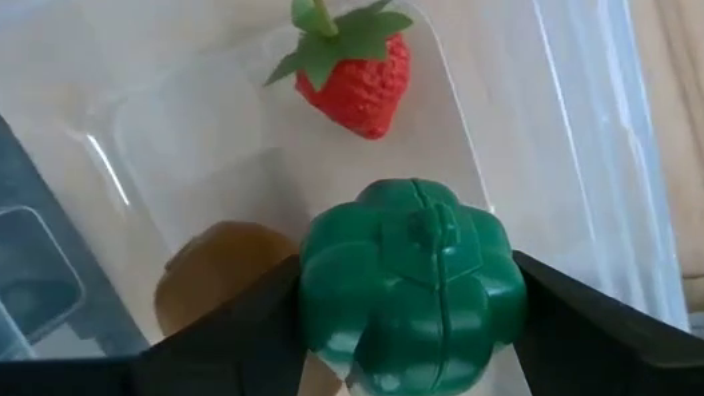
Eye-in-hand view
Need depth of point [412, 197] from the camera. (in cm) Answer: Approximately 8.9 centimetres.
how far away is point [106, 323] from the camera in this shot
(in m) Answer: Approximately 0.167 metres.
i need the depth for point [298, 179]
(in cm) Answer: Approximately 15.5 centimetres.
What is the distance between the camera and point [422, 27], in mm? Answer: Approximately 134 millimetres.
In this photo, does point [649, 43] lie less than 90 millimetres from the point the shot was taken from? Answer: Nope.
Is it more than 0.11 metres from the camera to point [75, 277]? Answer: Yep.
